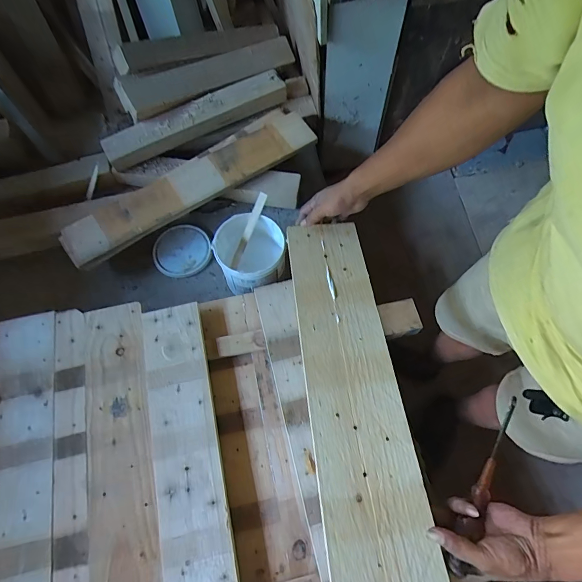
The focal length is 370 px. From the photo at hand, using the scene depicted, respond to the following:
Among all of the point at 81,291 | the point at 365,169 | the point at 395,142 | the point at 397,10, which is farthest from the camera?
the point at 81,291

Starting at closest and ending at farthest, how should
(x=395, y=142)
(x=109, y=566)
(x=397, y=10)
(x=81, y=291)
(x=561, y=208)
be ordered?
1. (x=561, y=208)
2. (x=395, y=142)
3. (x=109, y=566)
4. (x=397, y=10)
5. (x=81, y=291)

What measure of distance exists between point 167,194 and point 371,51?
0.765 metres

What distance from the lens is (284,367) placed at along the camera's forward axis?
0.833 meters

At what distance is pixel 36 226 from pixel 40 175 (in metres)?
0.178

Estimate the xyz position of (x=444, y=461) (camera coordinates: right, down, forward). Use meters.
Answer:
(0.437, 0.485, 1.043)

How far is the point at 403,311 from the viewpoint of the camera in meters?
1.002

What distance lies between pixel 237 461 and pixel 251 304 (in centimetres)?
36.9

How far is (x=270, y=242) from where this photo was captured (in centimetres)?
106.8

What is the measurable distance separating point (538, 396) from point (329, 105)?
1.131 m

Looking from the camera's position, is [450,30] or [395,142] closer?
[395,142]

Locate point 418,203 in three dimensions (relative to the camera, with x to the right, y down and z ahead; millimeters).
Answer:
(486, -332, 1396)

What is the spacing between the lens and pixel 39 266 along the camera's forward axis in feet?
3.876

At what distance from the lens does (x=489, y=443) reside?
103.7 centimetres

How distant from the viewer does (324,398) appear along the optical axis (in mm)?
526

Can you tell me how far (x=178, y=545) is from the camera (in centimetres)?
70.2

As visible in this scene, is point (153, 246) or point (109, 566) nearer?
point (109, 566)

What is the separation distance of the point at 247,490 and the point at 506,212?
1448 mm

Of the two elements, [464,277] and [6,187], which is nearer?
[464,277]

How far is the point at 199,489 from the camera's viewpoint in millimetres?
741

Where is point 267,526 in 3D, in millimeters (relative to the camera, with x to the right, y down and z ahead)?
(-48, 484, 753)

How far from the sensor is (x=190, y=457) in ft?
2.506

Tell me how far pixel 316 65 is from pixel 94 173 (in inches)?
30.98
